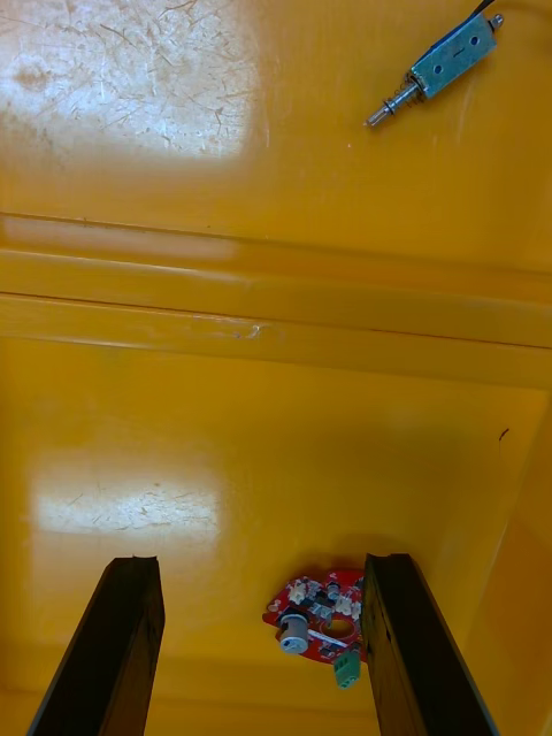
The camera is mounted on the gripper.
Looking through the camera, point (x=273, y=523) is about 0.255m away.
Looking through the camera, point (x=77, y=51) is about 0.182m away.
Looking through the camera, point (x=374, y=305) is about 0.151m away.
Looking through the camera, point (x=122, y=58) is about 0.183m away.
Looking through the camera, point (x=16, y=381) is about 0.228m away.
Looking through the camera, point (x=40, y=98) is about 0.188m away.
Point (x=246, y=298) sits 0.151m from the camera.
